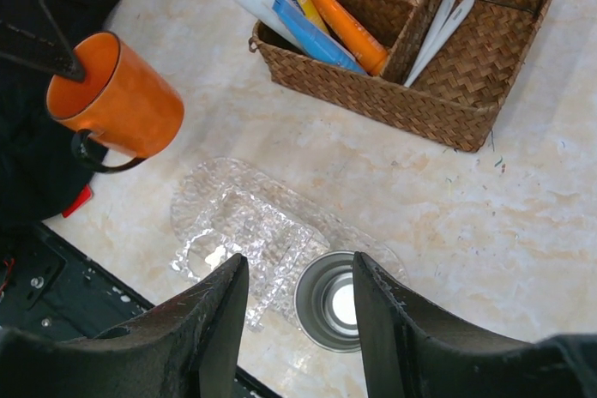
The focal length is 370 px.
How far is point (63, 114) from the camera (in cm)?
31.8
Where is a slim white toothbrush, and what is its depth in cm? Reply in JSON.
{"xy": [444, 34], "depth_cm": 41.7}
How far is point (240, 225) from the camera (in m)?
0.418
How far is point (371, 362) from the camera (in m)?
0.106
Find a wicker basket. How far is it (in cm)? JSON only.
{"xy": [447, 109], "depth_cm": 33.3}
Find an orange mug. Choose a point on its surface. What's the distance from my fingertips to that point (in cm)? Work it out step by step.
Where the fingertips would meet: pixel (300, 259), depth ~ 14.9 cm
Orange mug: pixel (121, 109), depth ~ 30.5 cm
Forward = object depth - fingertip depth = 30.5 - 14.9 = 15.6 cm
Right of the fingertips ~ -15.2 cm
Down from the fingertips ~ -10.2 cm
Total distance = sqrt(forward**2 + right**2 + down**2) = sqrt(15.6**2 + (-15.2)**2 + (-10.2)**2) = 24.1 cm
